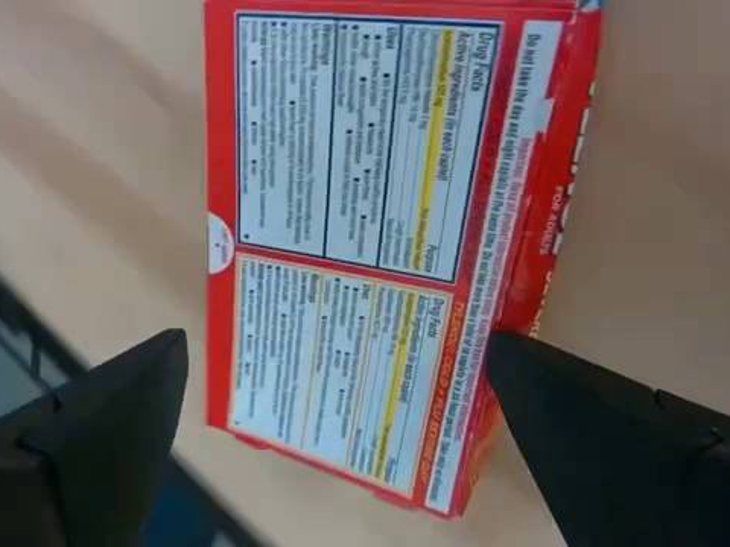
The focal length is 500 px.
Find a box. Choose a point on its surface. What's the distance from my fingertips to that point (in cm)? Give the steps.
Where the fingertips would meet: at (355, 359), depth ≈ 10.9 cm
Box: at (397, 108), depth ≈ 10.5 cm
Forward = object depth - fingertip depth = 10.5 - 10.9 = -0.4 cm
Right of the fingertips ≈ 0.9 cm
Down from the fingertips ≈ -5.4 cm
Total distance = √(forward² + right² + down²) = √((-0.4)² + 0.9² + (-5.4)²) = 5.5 cm
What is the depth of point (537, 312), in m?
0.11
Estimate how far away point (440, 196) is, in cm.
10.7
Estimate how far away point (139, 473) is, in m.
0.08
